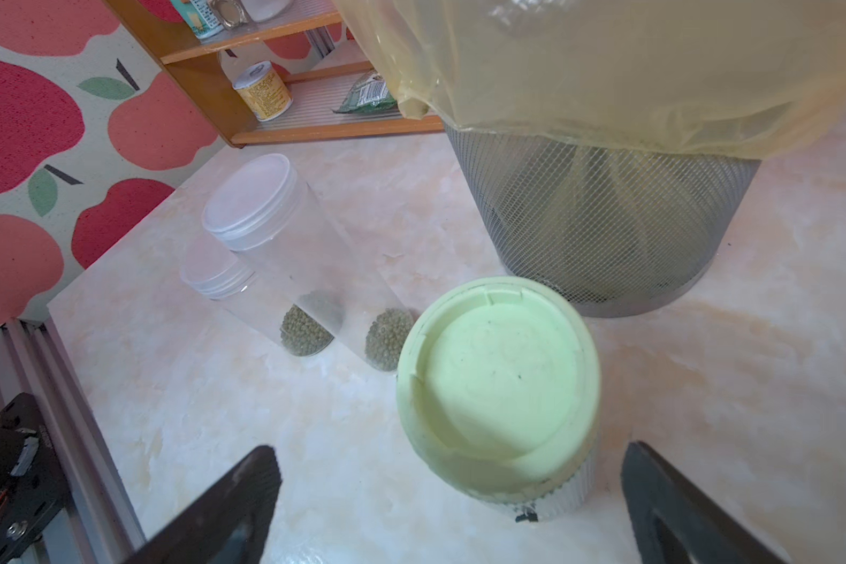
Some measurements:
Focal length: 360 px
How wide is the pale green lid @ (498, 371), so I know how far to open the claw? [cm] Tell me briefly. Something like 7 centimetres.
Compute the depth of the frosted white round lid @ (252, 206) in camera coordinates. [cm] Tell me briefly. Looks like 18 centimetres.
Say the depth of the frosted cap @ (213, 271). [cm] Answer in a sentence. I'd say 26 centimetres.
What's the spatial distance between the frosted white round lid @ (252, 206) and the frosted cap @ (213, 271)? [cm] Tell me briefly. Around 11 centimetres.
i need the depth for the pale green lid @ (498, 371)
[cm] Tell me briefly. Estimated at 13 centimetres.
